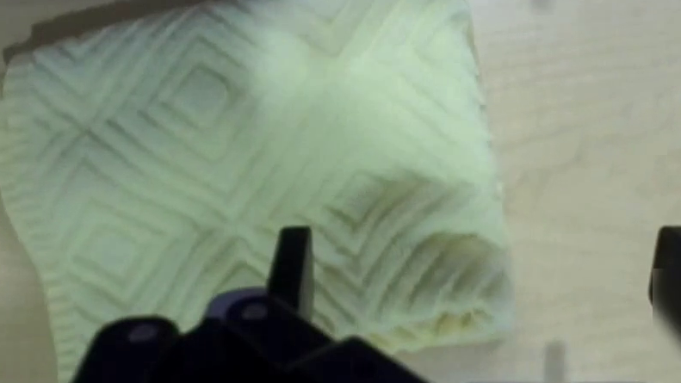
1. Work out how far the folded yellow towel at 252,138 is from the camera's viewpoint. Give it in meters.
0.264 meters
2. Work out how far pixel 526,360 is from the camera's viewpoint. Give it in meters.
0.288 meters
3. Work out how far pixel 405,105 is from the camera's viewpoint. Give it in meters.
0.257 meters
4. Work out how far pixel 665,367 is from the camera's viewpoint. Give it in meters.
0.281 meters
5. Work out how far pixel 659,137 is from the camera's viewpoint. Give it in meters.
0.276 meters
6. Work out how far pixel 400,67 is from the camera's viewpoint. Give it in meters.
0.255 meters
